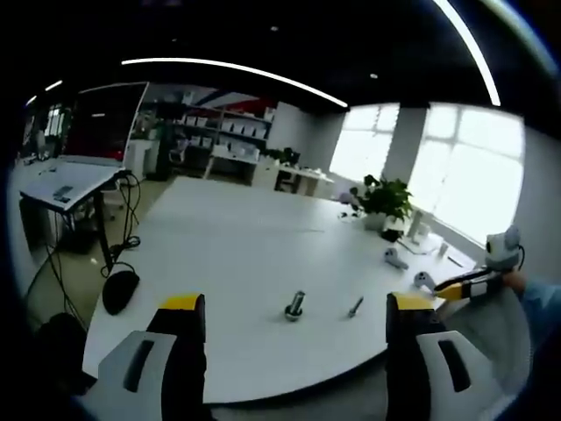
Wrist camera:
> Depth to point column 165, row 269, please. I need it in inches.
Point column 165, row 269 lies at roughly 13.3 in from the camera.
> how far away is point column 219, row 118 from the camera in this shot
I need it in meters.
Looking through the camera, point column 219, row 118 is about 4.886 m away.
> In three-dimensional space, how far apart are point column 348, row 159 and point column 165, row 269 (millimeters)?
As the crow flies, point column 348, row 159 to point column 165, row 269 is 4375 mm.
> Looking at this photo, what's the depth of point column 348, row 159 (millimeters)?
The camera is separated from point column 348, row 159 by 4143 mm.
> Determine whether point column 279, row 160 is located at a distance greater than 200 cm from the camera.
Yes.
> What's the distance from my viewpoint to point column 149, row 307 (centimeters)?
Point column 149, row 307 lies at roughly 23.2 cm from the camera.
